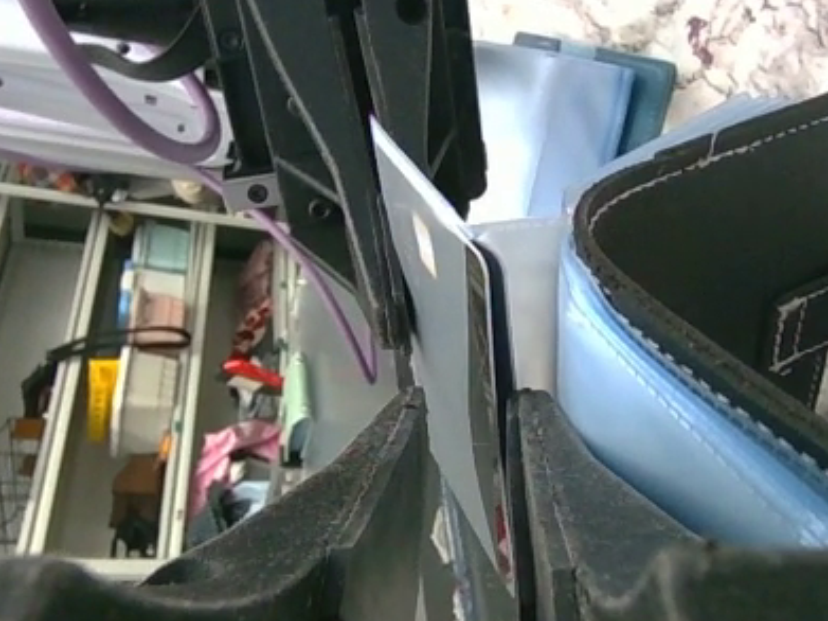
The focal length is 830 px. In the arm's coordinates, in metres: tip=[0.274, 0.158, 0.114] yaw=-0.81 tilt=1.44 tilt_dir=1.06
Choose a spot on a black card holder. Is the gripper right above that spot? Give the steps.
Black card holder: pixel (725, 249)
Going straight down, the gripper lands at: (484, 408)
Error right in the picture ≈ 0.024 m
Error up in the picture ≈ 0.027 m
Picture right, in the arm's axes = (cos(yaw), sin(yaw)) = (cos(-0.81), sin(-0.81)) = (0.689, -0.724)
Picture up, in the arm's axes = (-sin(yaw), cos(yaw)) = (0.724, 0.689)
Move = error right × picture right + error up × picture up = 0.024 × (0.689, -0.724) + 0.027 × (0.724, 0.689) = (0.036, 0.001) m
New position = tip + move = (0.274, 0.158) + (0.036, 0.001) = (0.310, 0.159) m
Distance to move = √(0.036² + 0.001²) = 0.036 m
Lined up (within 0.02 m)? 0.036 ≥ 0.02, so no
